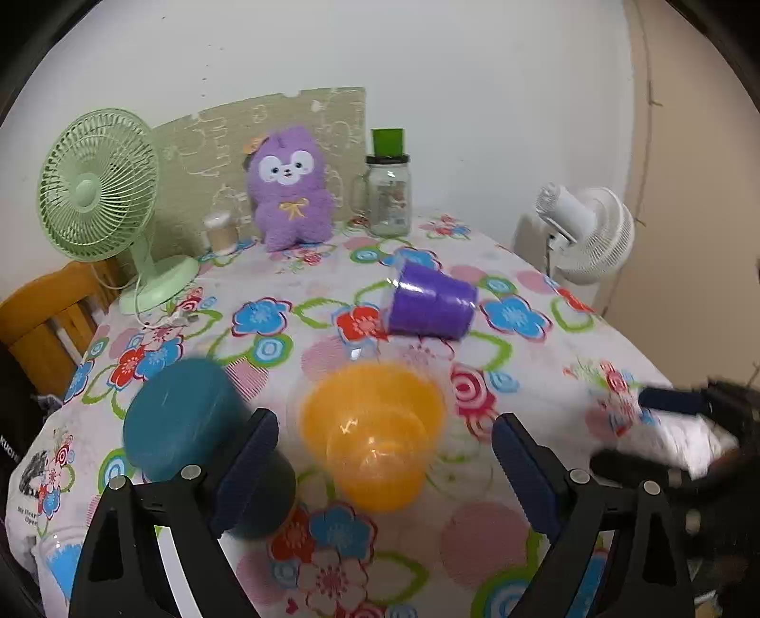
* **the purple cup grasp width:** 73 mm
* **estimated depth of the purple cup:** 241 mm
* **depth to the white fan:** 546 mm
